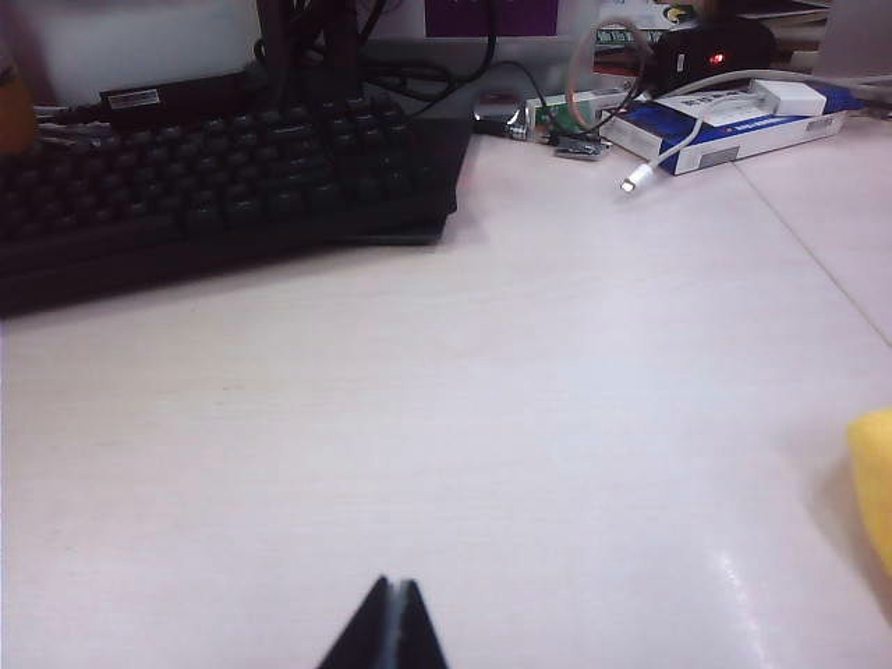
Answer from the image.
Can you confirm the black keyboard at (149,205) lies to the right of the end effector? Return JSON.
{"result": false}
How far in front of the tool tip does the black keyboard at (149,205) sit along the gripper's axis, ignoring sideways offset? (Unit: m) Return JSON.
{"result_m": 0.297}
